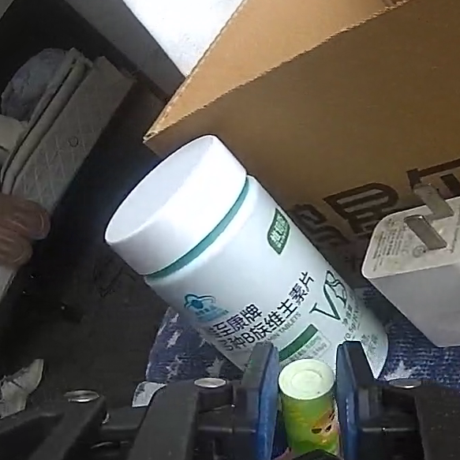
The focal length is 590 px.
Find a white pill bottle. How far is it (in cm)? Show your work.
Position in the image: (234, 259)
Edge pixels: (199, 332), (304, 236)
Span in pixels = sqrt((304 - 199)^2 + (332 - 236)^2) = 142 px
Real span: about 4.8 cm
Distance = focal length * real span / span in pixels = 590 * 4.8 / 142 = 19.9 cm
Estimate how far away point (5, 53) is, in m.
2.216
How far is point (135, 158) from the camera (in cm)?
232.0
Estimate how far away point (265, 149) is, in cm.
20.5
